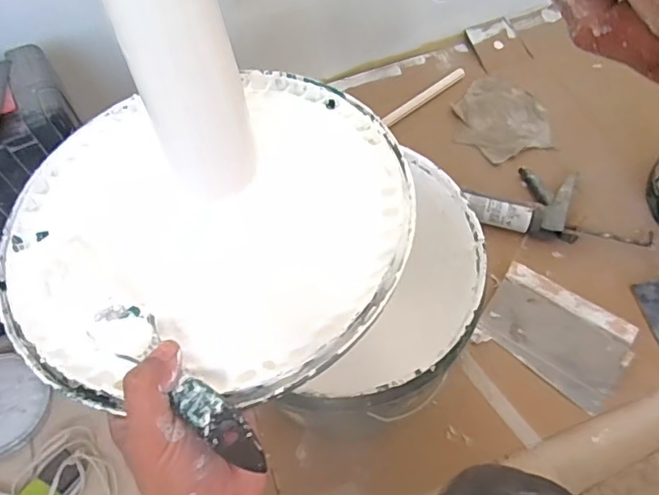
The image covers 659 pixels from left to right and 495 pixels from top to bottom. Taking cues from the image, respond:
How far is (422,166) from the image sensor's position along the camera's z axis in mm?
615

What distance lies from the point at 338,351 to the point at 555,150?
0.84 metres

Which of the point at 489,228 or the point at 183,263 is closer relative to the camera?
the point at 183,263

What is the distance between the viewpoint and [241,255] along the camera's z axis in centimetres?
38.1

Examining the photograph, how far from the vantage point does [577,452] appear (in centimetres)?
77.4

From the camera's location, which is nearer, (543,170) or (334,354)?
(334,354)

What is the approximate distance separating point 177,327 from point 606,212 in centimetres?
92.4

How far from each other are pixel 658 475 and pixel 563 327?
0.733 ft

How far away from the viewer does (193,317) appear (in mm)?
347

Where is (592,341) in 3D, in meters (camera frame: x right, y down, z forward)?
(0.401, 0.142, 0.820)

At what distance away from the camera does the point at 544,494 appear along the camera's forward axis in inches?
15.07

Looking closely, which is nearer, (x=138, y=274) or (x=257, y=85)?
(x=138, y=274)

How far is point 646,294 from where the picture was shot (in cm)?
88.7

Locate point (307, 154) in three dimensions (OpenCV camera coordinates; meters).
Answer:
(-0.018, -0.075, 0.431)

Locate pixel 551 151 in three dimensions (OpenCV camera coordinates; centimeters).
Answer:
(42.1, -18.2, 100.8)

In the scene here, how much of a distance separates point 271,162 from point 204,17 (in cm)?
15.6

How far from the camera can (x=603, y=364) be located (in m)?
0.81

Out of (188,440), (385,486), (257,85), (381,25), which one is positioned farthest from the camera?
(381,25)

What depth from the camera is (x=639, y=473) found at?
694 millimetres

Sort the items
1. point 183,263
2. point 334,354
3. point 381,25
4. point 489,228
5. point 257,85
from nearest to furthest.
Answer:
1. point 334,354
2. point 183,263
3. point 257,85
4. point 489,228
5. point 381,25

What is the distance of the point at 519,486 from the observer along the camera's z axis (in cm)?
38.8

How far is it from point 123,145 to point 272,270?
0.19m

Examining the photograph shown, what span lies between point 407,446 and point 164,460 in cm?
54.5
